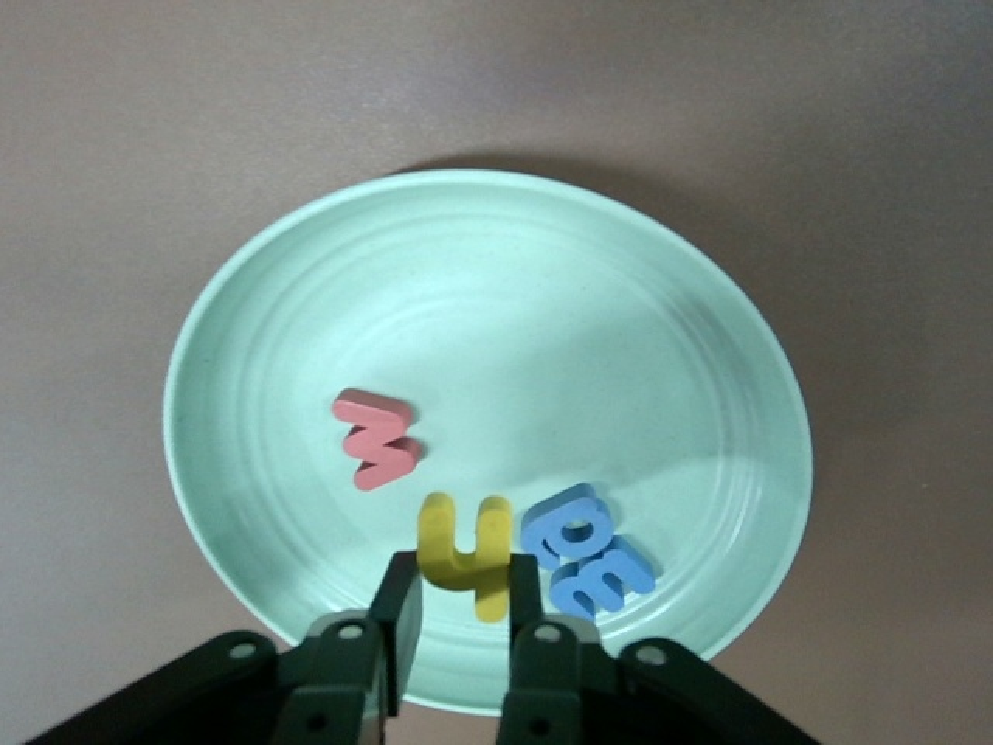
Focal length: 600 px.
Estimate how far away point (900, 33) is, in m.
0.146
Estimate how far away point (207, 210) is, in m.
0.183
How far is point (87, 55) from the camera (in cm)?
16.8
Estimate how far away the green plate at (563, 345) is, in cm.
17.2
